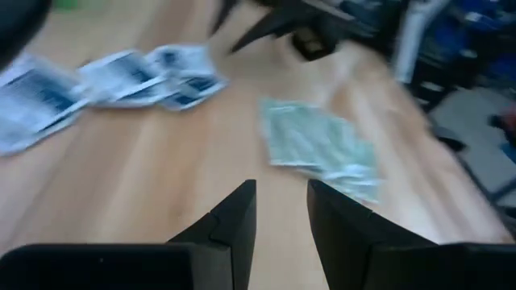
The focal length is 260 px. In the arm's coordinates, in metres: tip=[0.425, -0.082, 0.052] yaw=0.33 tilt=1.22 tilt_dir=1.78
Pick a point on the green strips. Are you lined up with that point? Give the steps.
Green strips: pixel (319, 149)
Spot straight below the gripper: (244, 256)
Offset right in the picture ≈ 0.055 m
Offset up in the picture ≈ 0.092 m
Picture right, in the arm's axes = (cos(yaw), sin(yaw)) = (cos(0.33), sin(0.33)) = (0.946, 0.324)
Picture up, in the arm's axes = (-sin(yaw), cos(yaw)) = (-0.324, 0.946)
Move = offset right * picture right + offset up * picture up = 0.055 * (0.946, 0.324) + 0.092 * (-0.324, 0.946) = (0.022, 0.105) m
Target = tip + move = (0.425, -0.082) + (0.022, 0.105) = (0.447, 0.023) m
Length of the move = sqrt(0.022^2 + 0.105^2) = 0.107 m
Lined up (within 0.02 m)? 0.107 >= 0.02, so no
